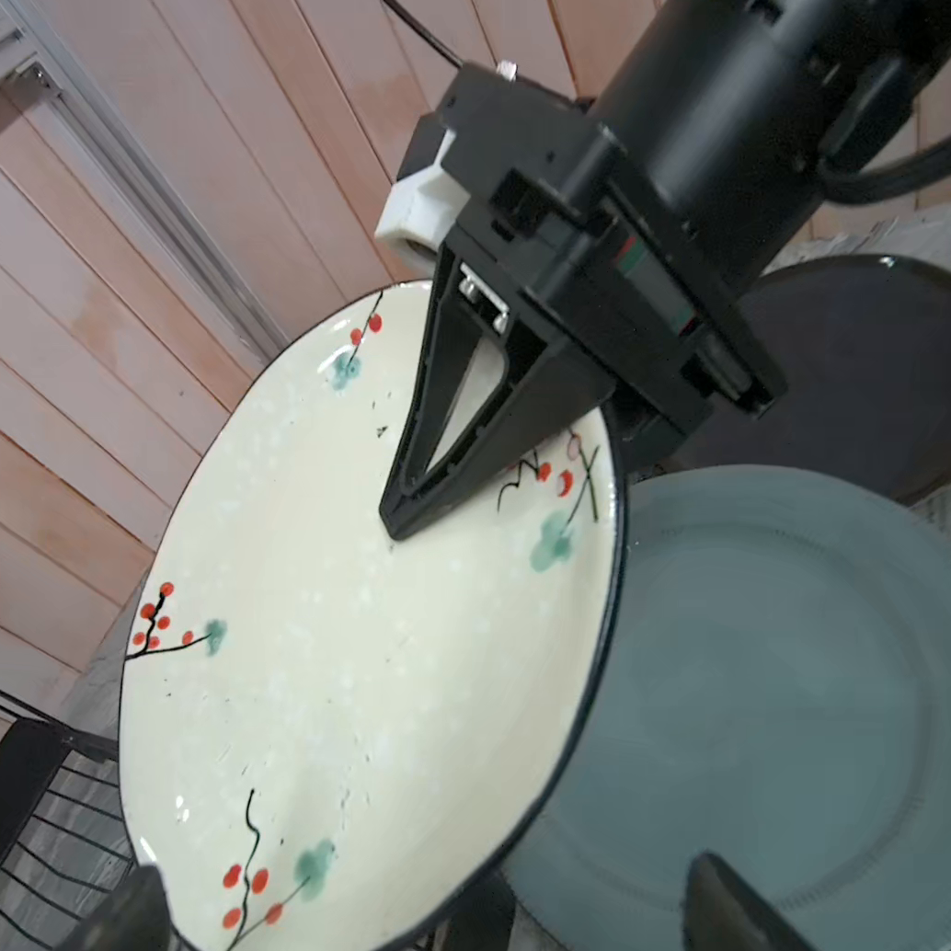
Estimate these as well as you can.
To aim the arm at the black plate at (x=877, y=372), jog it 239 mm right and 17 mm up.
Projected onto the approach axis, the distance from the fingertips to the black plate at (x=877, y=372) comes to 259 mm.
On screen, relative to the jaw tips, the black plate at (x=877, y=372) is higher.
